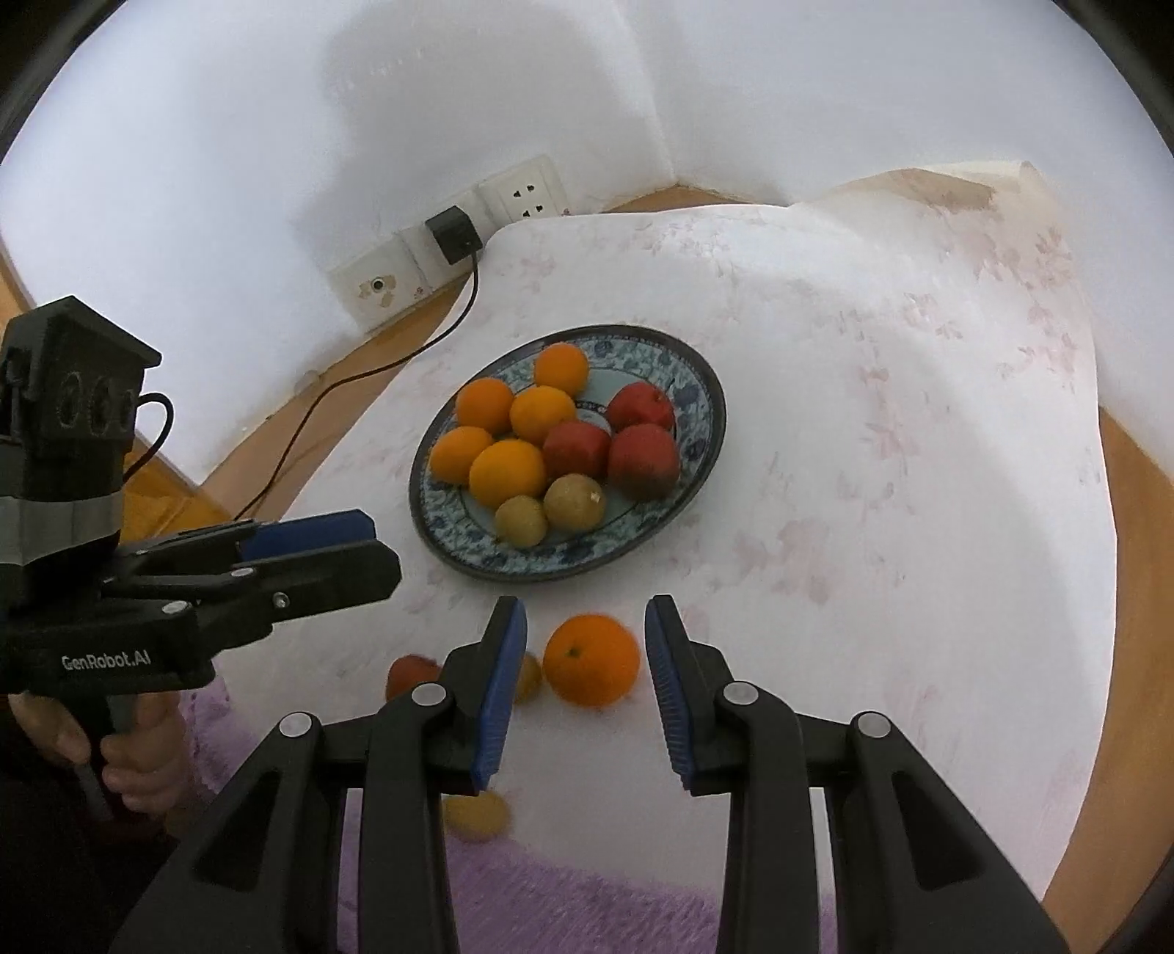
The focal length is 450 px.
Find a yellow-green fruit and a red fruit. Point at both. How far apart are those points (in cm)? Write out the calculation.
Yellow-green fruit: pixel (519, 521), depth ≈ 19.7 cm
Red fruit: pixel (642, 461), depth ≈ 18.4 cm
Gap across the image ≈ 5.8 cm
Depth gap = 19.7 − 18.4 = 1.3 cm
Total distance = √(gap across the image² + depth gap²) = √(5.8² + 1.3²) = 5.9 cm
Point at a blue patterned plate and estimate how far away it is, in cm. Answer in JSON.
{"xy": [454, 525], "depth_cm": 22.8}
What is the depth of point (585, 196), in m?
0.444
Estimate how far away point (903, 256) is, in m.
0.246
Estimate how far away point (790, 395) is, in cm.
22.1
